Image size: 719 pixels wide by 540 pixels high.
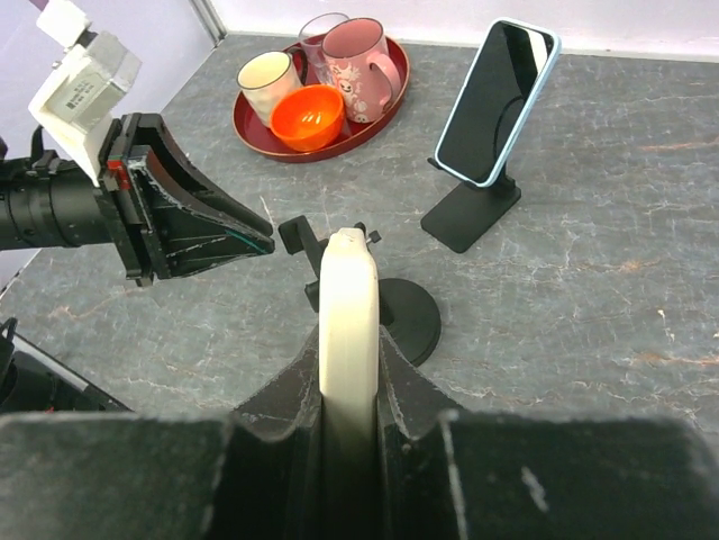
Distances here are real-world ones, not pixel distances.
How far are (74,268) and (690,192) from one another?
0.842 meters

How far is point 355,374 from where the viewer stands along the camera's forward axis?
8.7 cm

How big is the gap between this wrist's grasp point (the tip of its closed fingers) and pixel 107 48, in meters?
0.208

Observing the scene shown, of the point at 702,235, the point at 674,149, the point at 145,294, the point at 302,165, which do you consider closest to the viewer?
the point at 702,235

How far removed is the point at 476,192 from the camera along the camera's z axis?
21.52 inches

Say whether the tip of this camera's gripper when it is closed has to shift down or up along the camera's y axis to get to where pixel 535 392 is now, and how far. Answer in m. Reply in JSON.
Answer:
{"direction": "down", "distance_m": 0.095}

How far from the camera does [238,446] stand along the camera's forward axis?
3.2 centimetres

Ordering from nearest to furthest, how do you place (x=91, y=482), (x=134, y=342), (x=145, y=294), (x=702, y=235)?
(x=91, y=482)
(x=702, y=235)
(x=134, y=342)
(x=145, y=294)

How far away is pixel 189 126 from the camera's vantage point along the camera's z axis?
799 mm

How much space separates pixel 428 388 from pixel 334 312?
25 mm

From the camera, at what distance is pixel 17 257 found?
0.737 meters

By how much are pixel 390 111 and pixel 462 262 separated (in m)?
0.270

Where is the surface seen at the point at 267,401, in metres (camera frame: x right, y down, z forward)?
(-0.017, 0.025, 0.084)

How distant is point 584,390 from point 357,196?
360mm

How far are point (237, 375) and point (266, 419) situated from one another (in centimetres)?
46.9

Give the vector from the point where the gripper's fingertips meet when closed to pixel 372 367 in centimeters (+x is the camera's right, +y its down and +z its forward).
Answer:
(0.5, -0.2, -6.1)

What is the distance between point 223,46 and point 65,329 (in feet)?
2.106

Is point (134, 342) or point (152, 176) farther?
point (134, 342)

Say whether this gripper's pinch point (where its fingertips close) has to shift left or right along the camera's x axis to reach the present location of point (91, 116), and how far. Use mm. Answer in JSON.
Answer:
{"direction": "left", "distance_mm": 141}

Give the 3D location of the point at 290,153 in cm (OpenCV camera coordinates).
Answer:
(-9.9, -17.2, 64.6)

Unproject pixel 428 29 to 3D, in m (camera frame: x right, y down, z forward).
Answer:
(0.121, -0.410, 0.742)

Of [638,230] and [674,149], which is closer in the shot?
[638,230]

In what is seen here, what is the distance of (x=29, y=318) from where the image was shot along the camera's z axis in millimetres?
652

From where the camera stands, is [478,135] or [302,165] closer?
[478,135]

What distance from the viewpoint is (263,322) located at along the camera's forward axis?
0.541 meters

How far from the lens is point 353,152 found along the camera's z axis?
651mm

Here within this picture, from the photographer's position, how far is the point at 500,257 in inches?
19.75
